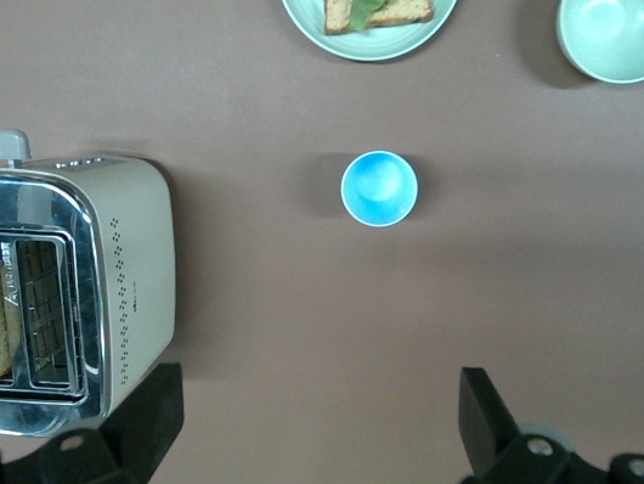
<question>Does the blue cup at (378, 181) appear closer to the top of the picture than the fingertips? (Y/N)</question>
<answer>Y</answer>
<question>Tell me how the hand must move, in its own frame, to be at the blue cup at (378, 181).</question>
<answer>1.6 inches to the right, 2.6 inches up and 15.5 inches forward</answer>
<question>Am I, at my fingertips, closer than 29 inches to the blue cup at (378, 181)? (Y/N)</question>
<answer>Y</answer>
